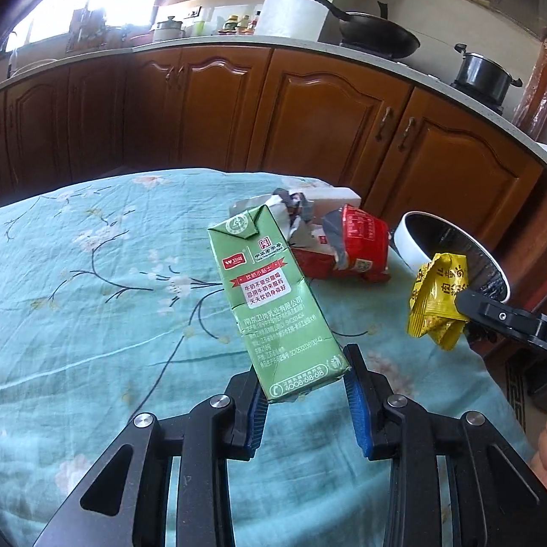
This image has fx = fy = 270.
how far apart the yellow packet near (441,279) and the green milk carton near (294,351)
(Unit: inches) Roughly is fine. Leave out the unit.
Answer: 5
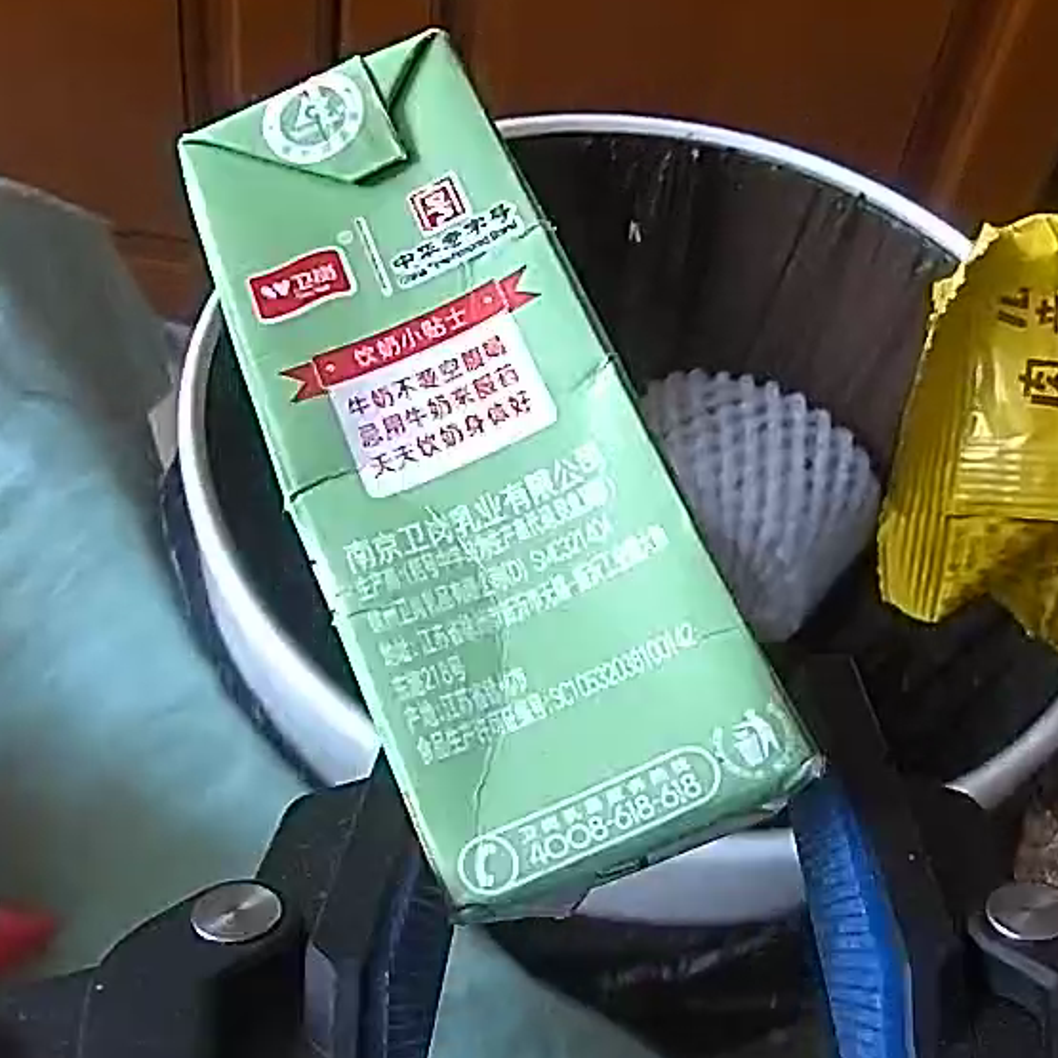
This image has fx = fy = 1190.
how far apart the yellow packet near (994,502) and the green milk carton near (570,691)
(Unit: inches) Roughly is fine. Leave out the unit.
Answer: 4
